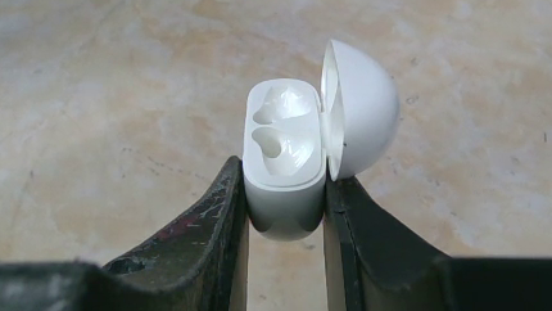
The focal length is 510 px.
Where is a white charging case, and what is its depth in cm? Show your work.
Location: (303, 134)
Opposite edges: (246, 199), (373, 60)
Size in pixels = √((373 − 246)² + (199 − 60)²) = 188 px
Physical size ≈ 4.6 cm
Depth = focal length × physical size ÷ size in pixels = 510 × 4.6 ÷ 188 = 12.5 cm
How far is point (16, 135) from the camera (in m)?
0.34
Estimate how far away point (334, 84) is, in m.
0.12
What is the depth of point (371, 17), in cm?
41.3
